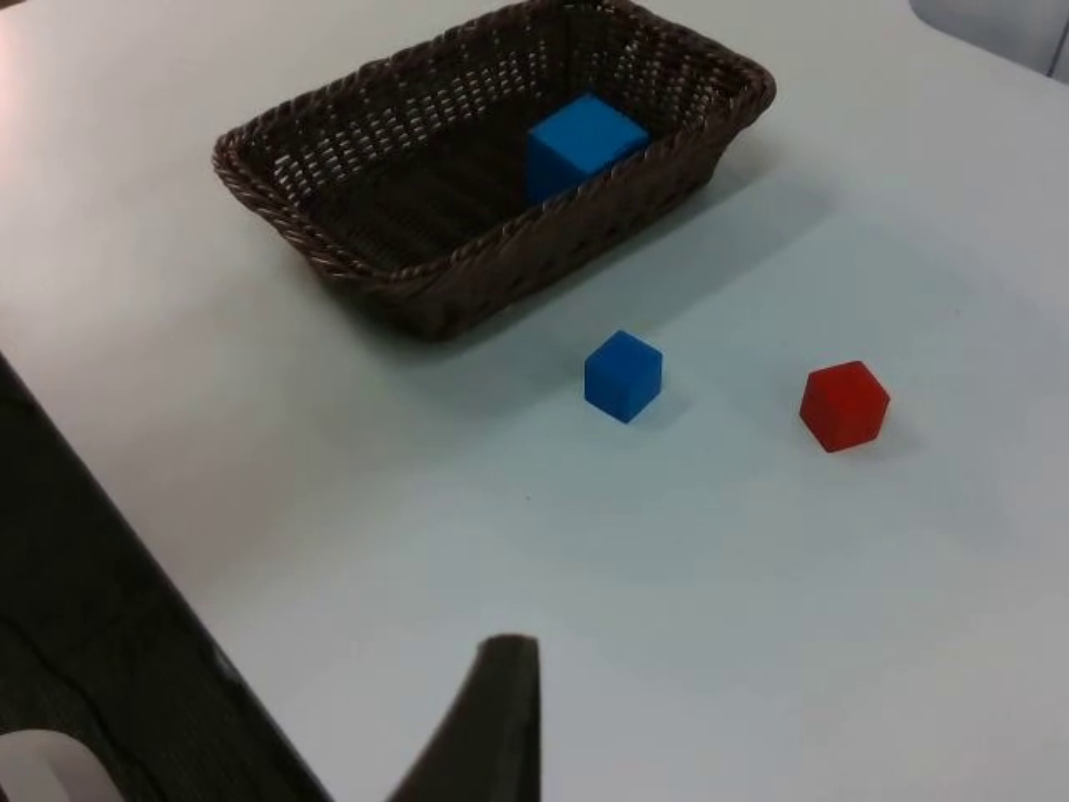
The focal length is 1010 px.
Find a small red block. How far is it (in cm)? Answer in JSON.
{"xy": [844, 401], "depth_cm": 48.3}
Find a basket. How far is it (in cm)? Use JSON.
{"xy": [388, 174], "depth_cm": 64.0}
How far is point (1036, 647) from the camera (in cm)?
42.9
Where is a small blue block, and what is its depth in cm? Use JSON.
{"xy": [622, 376], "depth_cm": 49.9}
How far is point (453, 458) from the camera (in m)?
0.503
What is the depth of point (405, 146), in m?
0.643
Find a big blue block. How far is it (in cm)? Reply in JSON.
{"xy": [577, 142], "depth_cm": 56.5}
